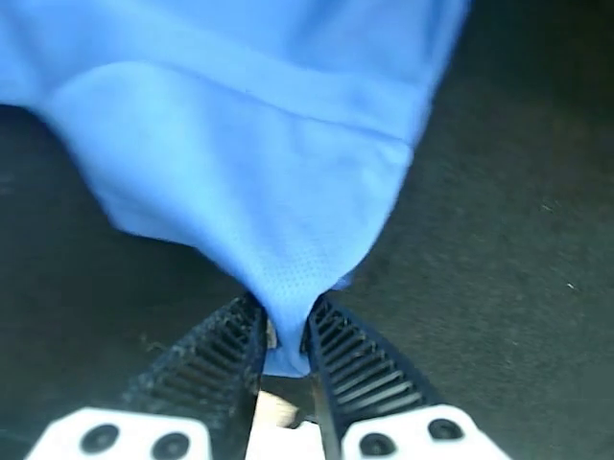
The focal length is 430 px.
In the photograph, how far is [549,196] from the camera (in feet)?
0.59

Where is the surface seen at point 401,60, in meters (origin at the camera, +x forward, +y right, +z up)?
(0.155, 0.035, 0.057)

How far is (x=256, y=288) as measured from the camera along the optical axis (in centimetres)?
12.0

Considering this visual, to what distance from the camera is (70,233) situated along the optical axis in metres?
0.19

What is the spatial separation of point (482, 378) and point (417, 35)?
16.2 cm

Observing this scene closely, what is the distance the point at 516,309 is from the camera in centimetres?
20.1

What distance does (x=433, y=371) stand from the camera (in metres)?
0.21

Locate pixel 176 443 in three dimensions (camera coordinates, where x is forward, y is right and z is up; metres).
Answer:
(0.072, -0.021, -0.036)

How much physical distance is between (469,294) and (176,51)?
15.9cm

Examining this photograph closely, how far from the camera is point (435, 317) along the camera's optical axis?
204 millimetres

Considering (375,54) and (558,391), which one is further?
(558,391)

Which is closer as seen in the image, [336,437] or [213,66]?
[336,437]

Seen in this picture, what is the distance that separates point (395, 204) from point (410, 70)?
0.05 metres

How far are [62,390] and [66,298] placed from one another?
5.4cm

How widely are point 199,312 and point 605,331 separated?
0.619 feet

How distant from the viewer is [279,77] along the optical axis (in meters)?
0.15

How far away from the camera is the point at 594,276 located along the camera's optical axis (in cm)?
19.3

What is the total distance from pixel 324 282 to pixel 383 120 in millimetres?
66

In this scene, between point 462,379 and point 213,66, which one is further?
point 462,379

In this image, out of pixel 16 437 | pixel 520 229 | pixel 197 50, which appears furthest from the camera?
pixel 16 437

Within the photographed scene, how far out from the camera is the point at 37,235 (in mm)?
191

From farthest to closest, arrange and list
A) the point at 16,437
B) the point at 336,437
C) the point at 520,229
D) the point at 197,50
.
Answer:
the point at 16,437 → the point at 520,229 → the point at 197,50 → the point at 336,437

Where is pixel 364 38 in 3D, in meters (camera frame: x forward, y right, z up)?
(0.153, 0.022, 0.064)
